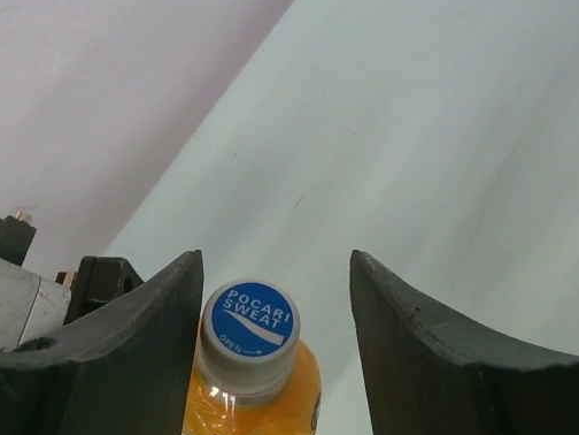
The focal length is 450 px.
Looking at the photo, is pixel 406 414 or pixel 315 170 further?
pixel 315 170

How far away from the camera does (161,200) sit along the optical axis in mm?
674

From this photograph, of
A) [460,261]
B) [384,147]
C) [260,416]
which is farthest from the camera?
[384,147]

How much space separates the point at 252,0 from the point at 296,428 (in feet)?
2.362

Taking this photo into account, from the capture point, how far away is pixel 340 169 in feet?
1.805

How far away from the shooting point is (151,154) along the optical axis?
732mm

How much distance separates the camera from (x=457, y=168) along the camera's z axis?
0.482 meters

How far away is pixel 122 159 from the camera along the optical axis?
0.699 metres

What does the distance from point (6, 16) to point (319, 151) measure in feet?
1.335

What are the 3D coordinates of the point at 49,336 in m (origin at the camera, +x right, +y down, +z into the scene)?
(-0.044, 0.022, 0.082)

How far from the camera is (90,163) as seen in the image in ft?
2.183

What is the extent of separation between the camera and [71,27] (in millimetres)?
564

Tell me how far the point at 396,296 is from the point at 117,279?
0.123 meters

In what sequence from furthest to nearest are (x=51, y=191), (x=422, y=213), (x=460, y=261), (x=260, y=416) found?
1. (x=51, y=191)
2. (x=422, y=213)
3. (x=460, y=261)
4. (x=260, y=416)

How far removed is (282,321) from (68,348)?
5.5cm

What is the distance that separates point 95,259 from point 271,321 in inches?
4.05

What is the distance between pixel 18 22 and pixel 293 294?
459 millimetres

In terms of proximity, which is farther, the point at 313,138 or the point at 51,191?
the point at 51,191

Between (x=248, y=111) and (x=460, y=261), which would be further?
(x=248, y=111)

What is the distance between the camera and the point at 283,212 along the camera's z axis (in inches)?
22.17

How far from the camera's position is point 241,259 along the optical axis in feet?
1.846

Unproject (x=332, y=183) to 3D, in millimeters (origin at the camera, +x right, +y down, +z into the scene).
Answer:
(52, -41, 547)

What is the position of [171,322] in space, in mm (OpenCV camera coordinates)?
(-29, 26, 110)
